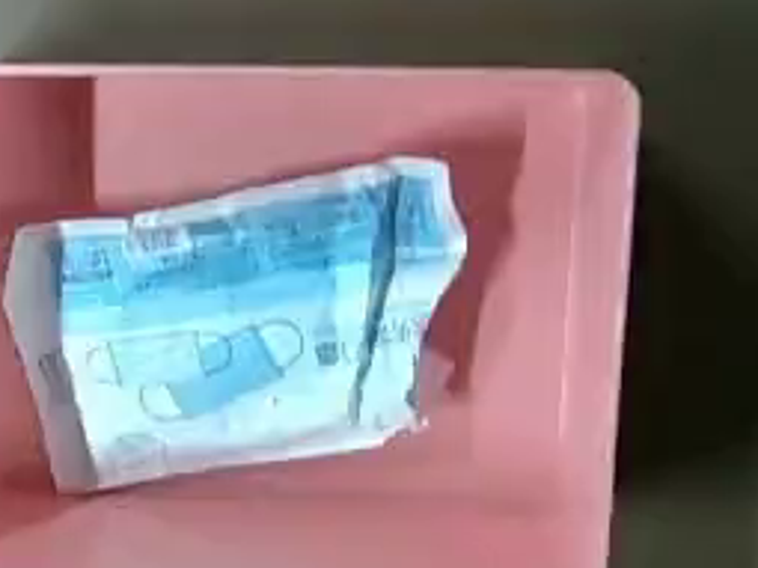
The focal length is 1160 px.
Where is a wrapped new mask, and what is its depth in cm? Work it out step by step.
Position in the image: (245, 325)
Endpoints: (27, 369), (442, 292)
Apparent size = √((442 - 27)² + (369 - 292)²) = 422 px
Actual size ≈ 21.7 cm
Distance = focal length · actual size / apparent size = 1160 · 21.7 / 422 = 59.6 cm
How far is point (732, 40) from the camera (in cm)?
53.0
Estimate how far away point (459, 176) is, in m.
0.565
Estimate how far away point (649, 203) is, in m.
0.552
